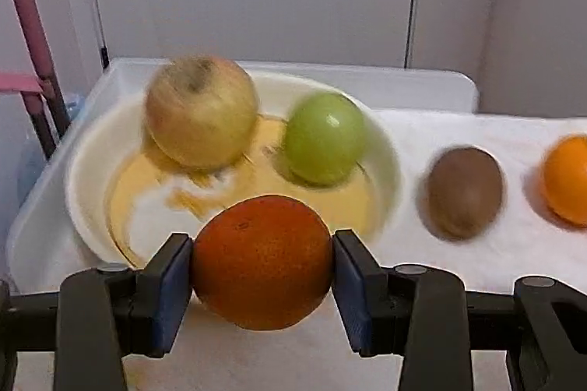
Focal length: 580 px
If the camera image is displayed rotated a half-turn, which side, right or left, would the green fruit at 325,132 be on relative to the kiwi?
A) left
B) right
B)

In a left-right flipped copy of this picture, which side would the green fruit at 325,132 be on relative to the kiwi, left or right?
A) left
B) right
B)

